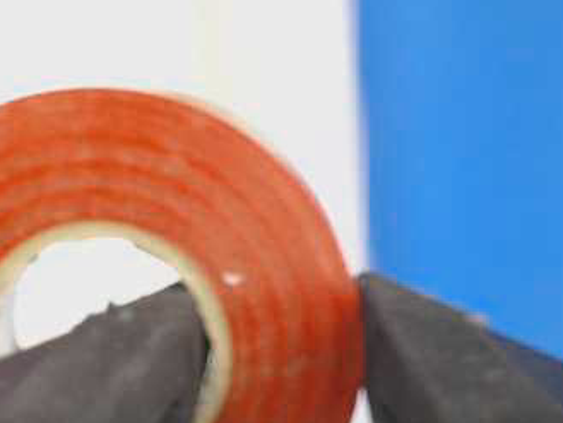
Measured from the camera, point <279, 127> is 0.273 meters away.
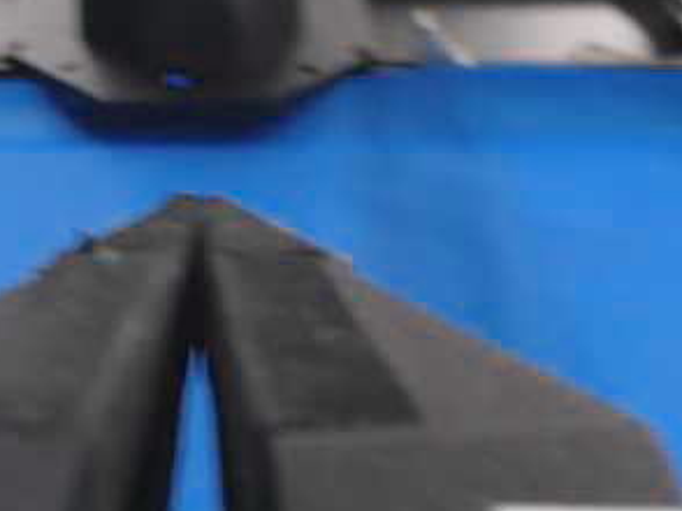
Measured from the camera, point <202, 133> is 0.725 meters away.
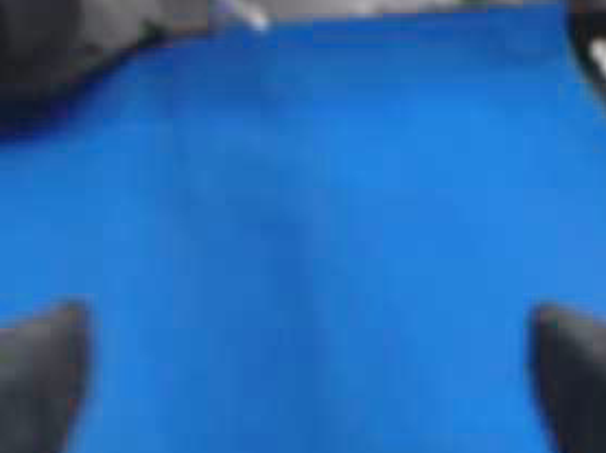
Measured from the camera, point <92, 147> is 0.615 meters away.
